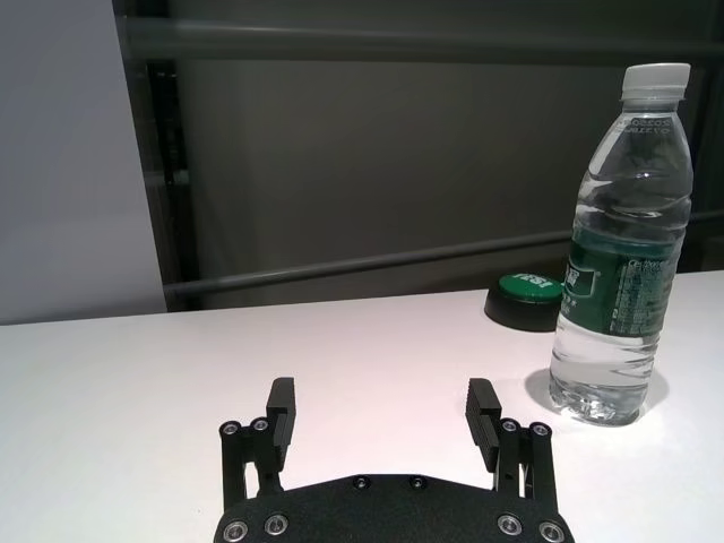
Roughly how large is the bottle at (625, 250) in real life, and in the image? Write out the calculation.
Actual span ≈ 22.6 cm
Edge pixels: (594, 421), (659, 64)
Apparent span = √((659 - 594)² + (421 - 64)²) = 363 px
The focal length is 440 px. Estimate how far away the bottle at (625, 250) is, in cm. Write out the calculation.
Depth = focal length · actual span / apparent span = 440 · 22.6 / 363 = 27.4 cm
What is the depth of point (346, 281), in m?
1.021
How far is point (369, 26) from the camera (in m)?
0.843
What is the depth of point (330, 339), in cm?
43.1
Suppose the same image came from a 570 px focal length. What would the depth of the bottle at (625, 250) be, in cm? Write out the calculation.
Depth = focal length · actual span / apparent span = 570 · 22.6 / 363 = 35.5 cm
